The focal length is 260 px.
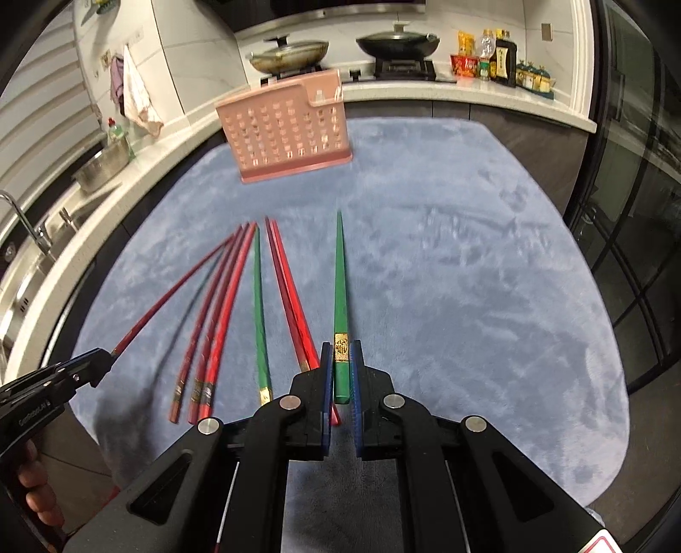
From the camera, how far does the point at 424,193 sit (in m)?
0.30

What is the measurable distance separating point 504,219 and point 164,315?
1.314ft

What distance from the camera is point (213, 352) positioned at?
204 mm

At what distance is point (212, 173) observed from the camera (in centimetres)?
45.8

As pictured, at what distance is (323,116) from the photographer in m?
0.32

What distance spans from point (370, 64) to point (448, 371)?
132.3cm

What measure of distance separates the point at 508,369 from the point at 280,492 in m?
0.18

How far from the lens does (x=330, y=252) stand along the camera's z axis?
261 millimetres

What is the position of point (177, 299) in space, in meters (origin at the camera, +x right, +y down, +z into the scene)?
(-0.187, 0.015, 0.257)

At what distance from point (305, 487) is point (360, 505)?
0.124ft

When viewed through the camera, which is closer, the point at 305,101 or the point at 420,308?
the point at 420,308

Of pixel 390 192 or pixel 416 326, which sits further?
pixel 390 192

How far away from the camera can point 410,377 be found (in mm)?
174

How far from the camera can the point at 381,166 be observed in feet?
1.17

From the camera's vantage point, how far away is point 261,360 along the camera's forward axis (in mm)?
195

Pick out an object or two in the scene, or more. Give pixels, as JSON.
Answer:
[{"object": "green chopstick", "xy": [339, 277]}]

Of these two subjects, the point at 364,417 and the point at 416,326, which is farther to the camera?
the point at 416,326

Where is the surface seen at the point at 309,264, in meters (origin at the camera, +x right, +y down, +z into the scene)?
(-0.032, -0.021, 0.256)
